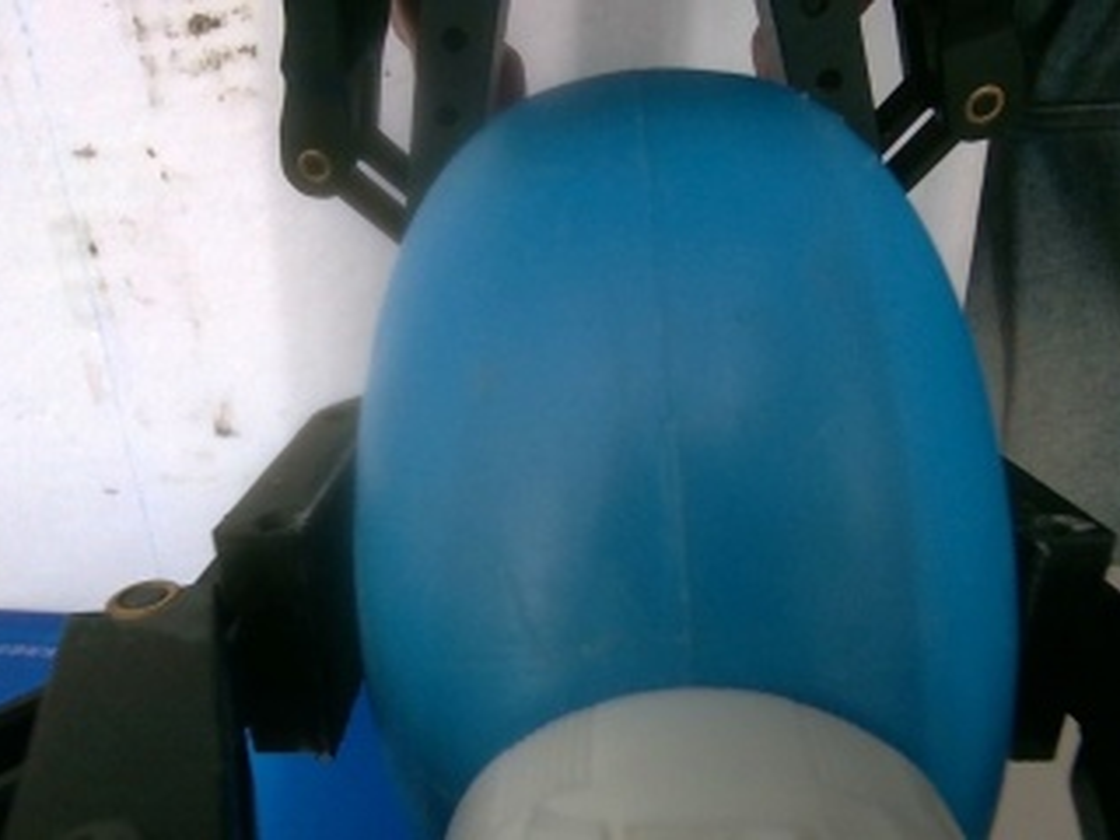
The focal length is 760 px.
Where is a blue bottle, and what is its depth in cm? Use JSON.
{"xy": [684, 435], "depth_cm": 6.2}
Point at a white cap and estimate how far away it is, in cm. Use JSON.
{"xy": [708, 771], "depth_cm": 5.0}
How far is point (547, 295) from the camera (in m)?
0.065
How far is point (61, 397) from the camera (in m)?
0.284
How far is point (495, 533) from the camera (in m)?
0.063
